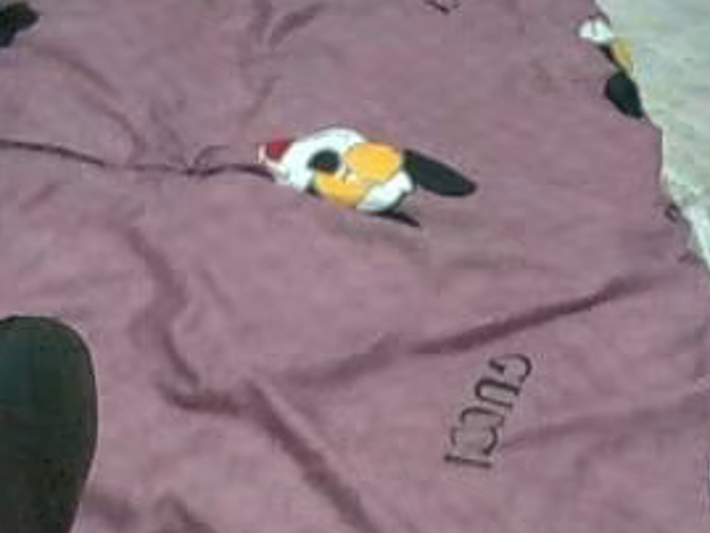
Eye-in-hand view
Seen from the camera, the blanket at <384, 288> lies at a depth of 59.2 cm.
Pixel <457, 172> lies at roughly 71.2 cm from the camera.
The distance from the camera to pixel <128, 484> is 44.7 cm.
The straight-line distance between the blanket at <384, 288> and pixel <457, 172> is 15.0 cm.
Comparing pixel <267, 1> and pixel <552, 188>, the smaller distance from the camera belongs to pixel <552, 188>.
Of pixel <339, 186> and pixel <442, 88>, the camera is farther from pixel <442, 88>.
